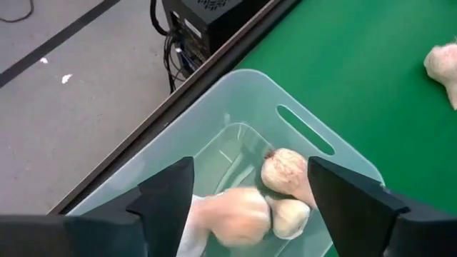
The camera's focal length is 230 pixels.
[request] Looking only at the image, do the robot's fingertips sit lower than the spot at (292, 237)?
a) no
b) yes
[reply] a) no
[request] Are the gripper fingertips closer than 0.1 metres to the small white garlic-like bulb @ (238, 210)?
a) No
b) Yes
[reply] b) Yes
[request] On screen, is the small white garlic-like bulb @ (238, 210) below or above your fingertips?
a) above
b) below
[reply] b) below
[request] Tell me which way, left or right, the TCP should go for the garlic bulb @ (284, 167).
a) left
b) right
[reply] b) right
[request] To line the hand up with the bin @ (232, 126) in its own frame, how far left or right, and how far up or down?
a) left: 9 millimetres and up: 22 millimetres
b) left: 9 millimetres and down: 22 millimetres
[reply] b) left: 9 millimetres and down: 22 millimetres
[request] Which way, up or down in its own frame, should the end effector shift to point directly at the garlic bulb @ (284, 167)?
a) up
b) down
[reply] b) down
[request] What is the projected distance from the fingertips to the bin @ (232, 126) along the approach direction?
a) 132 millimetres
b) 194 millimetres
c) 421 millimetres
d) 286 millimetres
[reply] a) 132 millimetres
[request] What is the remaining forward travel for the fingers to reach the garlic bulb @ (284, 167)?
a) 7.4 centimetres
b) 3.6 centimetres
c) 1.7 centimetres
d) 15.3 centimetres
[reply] a) 7.4 centimetres
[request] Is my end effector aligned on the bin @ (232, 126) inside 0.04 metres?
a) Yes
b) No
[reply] a) Yes
